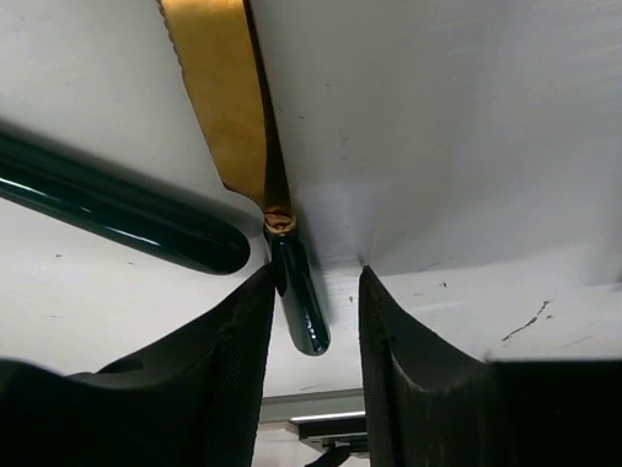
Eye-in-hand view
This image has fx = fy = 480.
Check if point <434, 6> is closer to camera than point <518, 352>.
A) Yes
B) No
A
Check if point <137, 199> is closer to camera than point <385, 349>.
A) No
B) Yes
A
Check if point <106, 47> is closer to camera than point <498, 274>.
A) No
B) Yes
B
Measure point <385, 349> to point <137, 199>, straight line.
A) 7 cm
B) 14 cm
A
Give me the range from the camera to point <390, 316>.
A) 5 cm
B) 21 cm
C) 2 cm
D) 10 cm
D
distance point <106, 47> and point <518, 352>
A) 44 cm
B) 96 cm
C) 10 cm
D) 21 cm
D
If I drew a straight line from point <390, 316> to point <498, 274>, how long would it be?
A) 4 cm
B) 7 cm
B
